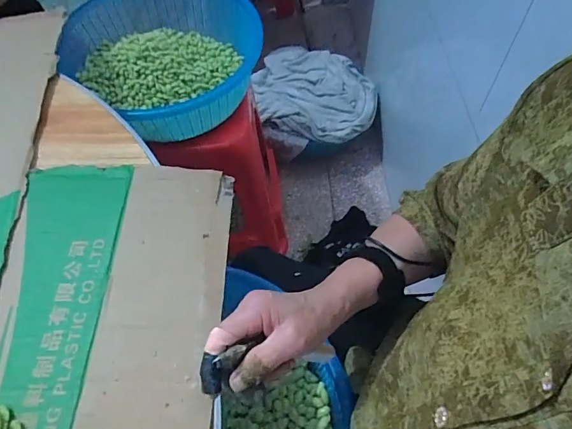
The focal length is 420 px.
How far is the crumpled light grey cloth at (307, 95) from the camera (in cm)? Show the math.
Edge pixels: (254, 94), (378, 94)
True size ≈ 39.3 cm
Size in pixels = 378 − 254 = 124 px
Depth = focal length × true size / size in pixels = 420 × 39.3 / 124 = 133.1 cm
